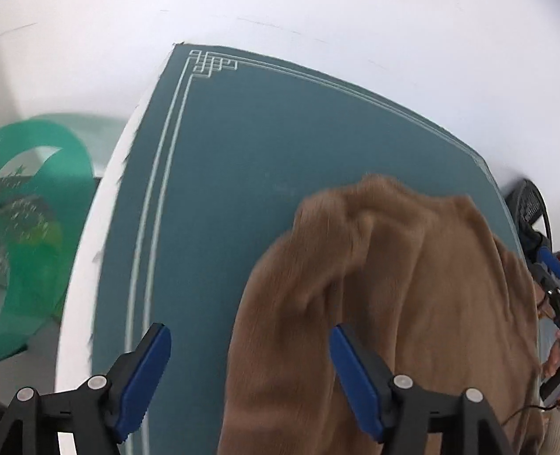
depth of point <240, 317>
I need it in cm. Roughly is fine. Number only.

17

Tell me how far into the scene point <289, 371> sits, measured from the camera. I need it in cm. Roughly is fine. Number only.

16

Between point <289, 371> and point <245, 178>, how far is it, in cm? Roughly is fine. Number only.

17

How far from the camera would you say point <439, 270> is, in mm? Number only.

292

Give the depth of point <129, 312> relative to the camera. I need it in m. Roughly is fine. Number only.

0.15

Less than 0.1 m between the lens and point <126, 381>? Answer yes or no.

Yes

